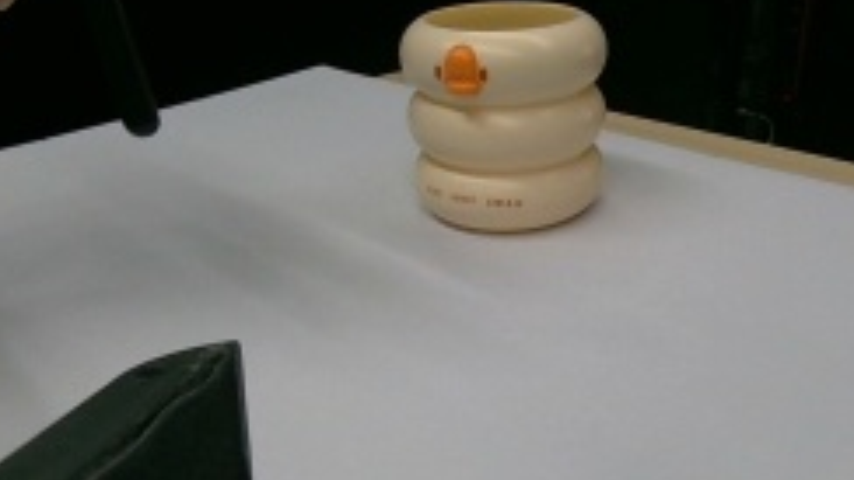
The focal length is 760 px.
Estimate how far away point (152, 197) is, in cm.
45.4
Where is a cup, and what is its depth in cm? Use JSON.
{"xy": [502, 57], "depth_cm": 34.1}
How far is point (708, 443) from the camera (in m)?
0.253
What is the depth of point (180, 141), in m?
0.540
